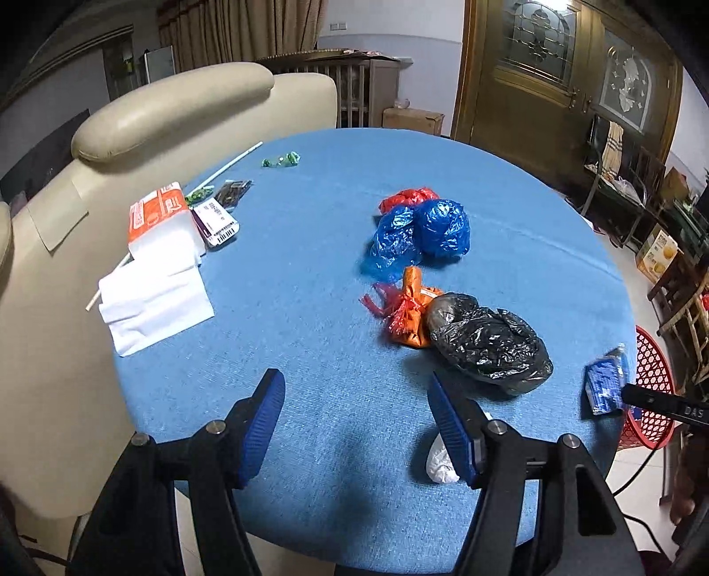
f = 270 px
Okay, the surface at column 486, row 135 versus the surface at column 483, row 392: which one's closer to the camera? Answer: The surface at column 483, row 392.
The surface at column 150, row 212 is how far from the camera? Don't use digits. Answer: Twenty-four centimetres.
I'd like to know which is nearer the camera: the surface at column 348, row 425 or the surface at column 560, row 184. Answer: The surface at column 348, row 425.
